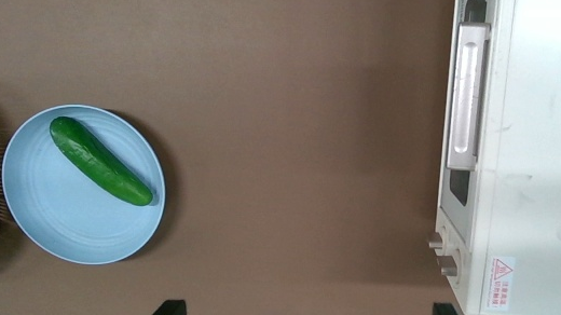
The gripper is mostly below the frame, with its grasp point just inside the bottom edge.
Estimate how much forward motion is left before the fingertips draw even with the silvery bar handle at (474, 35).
23.3 centimeters
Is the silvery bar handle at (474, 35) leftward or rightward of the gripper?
right
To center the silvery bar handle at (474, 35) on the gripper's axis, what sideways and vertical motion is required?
right 12.4 centimeters, then up 13.6 centimeters
